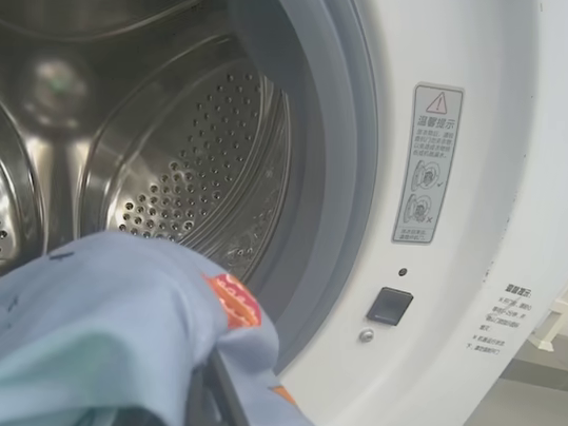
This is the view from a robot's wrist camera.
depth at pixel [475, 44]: 25.5 centimetres
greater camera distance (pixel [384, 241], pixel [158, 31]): Pixel [158, 31]
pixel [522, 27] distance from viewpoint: 25.1 centimetres
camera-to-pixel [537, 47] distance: 25.2 centimetres
